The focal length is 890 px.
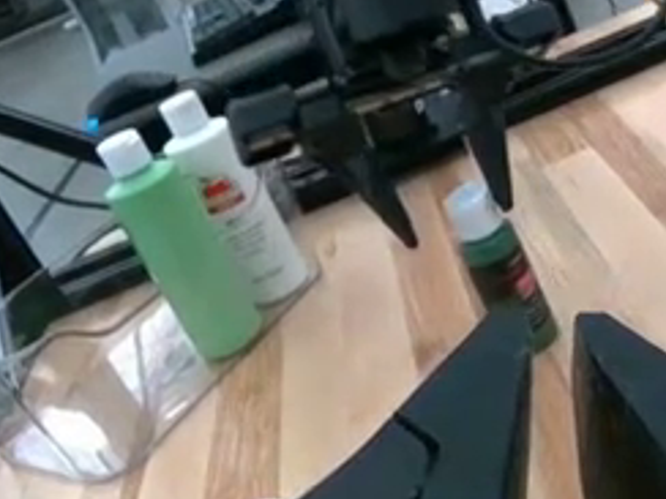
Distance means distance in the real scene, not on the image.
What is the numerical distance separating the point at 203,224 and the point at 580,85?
1.228ft

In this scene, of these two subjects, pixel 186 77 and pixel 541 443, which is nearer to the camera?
pixel 541 443

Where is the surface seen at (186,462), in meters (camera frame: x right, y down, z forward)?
(-0.084, 0.126, 0.557)

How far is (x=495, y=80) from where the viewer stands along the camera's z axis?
0.450 m

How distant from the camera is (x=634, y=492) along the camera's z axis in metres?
0.077

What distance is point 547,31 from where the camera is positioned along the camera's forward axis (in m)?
0.456

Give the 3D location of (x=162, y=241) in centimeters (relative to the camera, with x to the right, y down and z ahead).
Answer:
(-10.8, -0.6, 60.4)

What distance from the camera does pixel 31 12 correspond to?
5218 mm

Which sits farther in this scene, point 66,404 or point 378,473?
point 66,404

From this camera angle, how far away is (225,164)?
0.628 metres

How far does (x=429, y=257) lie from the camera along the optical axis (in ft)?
2.114

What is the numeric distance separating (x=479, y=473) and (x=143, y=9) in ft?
14.142

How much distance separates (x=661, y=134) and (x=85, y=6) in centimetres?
383.9

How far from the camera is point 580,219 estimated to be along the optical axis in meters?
0.595

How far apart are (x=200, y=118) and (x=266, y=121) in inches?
8.10

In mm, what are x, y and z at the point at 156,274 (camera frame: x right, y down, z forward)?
(-115, 15, 622)

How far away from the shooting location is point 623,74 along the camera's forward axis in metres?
0.775

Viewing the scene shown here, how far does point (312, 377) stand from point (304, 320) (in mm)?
78

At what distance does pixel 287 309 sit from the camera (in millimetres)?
670

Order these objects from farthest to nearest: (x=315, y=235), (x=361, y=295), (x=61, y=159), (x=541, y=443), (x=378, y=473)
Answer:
1. (x=61, y=159)
2. (x=315, y=235)
3. (x=361, y=295)
4. (x=541, y=443)
5. (x=378, y=473)

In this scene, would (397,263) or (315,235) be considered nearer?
(397,263)

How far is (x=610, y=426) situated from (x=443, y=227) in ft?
1.945

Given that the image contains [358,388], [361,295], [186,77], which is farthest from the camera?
[186,77]
